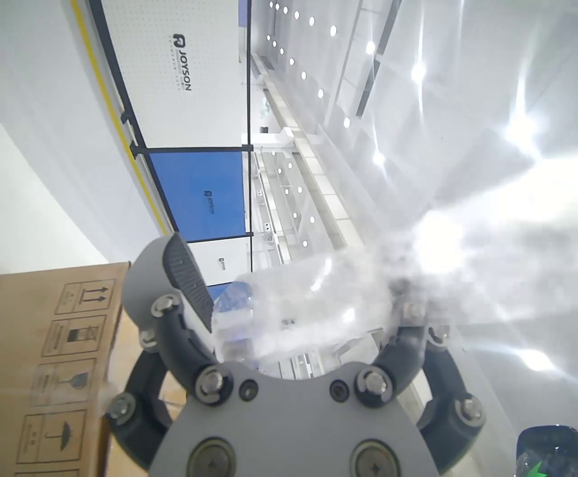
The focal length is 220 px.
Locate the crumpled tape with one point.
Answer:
[325,293]

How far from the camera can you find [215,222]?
120.86 inches

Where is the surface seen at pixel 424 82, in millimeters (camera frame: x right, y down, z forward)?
(2816, -3422, 4498)

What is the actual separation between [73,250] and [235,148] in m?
2.254

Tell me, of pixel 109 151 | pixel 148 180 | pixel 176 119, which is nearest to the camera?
pixel 109 151

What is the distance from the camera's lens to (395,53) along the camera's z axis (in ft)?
15.914

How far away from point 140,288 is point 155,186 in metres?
2.970

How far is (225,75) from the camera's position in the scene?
1.802 m

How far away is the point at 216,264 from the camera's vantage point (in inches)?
149.38

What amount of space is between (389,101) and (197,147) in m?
5.274

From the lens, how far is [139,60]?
1.577 m

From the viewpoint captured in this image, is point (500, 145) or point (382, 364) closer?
point (382, 364)

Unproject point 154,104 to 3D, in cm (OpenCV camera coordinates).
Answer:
(-125.1, -119.6, 183.8)

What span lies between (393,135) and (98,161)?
6010 mm

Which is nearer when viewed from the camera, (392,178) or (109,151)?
(109,151)

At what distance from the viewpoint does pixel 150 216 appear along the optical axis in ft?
7.724

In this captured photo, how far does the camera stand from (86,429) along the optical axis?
13.3 centimetres

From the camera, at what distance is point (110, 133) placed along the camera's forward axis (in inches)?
65.32
